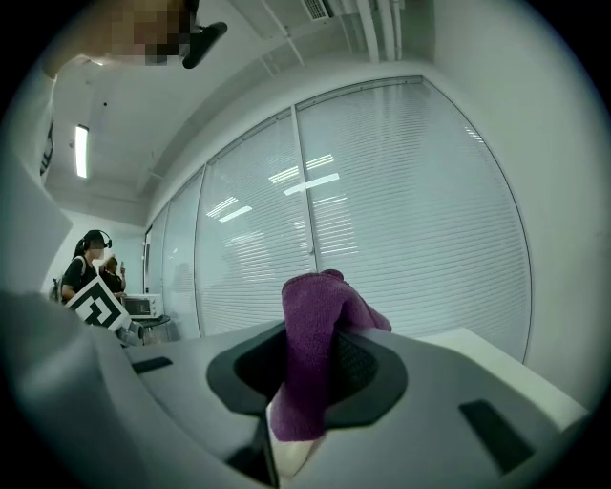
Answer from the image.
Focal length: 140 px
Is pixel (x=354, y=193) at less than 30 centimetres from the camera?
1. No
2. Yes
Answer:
1.
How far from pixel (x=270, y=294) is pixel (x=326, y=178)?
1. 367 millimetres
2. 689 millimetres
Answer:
2.
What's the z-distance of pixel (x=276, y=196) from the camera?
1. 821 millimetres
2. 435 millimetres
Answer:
1.
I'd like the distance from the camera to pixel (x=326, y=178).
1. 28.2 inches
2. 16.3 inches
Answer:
1.
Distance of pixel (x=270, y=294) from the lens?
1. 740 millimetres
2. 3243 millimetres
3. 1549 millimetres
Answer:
1.
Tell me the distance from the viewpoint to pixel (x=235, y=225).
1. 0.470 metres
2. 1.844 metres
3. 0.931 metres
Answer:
3.
